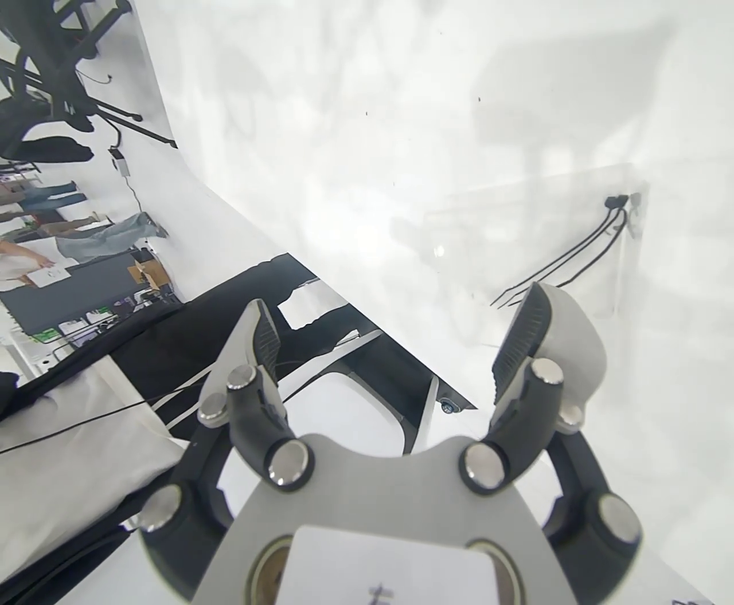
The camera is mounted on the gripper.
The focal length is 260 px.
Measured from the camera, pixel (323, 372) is 40.6 centimeters away.
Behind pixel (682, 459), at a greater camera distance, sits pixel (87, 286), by 296.1 centimeters.
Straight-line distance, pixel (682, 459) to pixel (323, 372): 38.2 centimeters.
